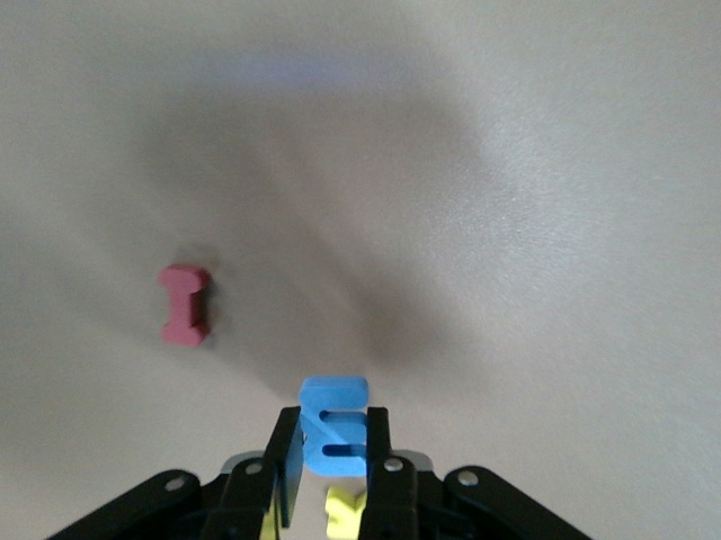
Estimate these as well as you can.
Looking through the camera, the surface at (x=595, y=360) is about 16 cm away.
Relative to the camera, the surface at (x=241, y=412) sits at a depth of 18 cm.
The distance between the lens and the surface at (x=247, y=298) is 17 cm.
Along the camera's viewing axis, the surface at (x=610, y=140) is 14 cm out.
